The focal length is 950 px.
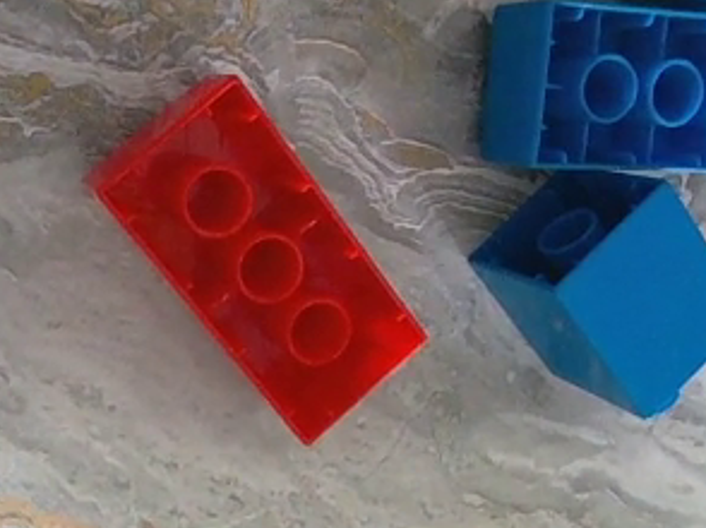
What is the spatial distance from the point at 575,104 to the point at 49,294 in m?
0.11

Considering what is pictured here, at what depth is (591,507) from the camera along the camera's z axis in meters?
0.24

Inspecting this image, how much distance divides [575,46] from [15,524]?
0.15 metres

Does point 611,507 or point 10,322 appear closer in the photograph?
point 10,322

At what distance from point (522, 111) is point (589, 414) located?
0.08 metres

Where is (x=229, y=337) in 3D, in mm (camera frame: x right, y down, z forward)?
(-22, 13, 168)

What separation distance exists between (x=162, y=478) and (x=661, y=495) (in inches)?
5.12

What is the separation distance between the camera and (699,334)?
201mm

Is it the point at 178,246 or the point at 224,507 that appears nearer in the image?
the point at 178,246

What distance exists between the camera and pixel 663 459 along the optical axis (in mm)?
248

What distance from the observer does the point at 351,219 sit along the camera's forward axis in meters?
0.20

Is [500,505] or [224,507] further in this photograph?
[500,505]

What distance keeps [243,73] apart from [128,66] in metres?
0.02

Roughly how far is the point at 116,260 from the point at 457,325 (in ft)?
0.26

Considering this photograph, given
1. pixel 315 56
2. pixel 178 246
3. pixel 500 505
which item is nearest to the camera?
pixel 178 246

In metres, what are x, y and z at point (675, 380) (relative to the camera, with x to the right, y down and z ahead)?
(0.065, 0.024, 0.202)

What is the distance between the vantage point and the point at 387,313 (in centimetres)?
18.2

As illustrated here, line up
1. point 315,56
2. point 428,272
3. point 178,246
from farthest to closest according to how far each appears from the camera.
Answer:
point 428,272 → point 315,56 → point 178,246

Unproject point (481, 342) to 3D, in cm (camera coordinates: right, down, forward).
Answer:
(2.8, 1.8, 21.9)

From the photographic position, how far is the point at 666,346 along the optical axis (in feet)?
0.65

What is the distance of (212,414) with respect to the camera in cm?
19.5

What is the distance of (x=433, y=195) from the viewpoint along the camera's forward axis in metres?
0.21

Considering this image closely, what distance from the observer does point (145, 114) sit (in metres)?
0.18
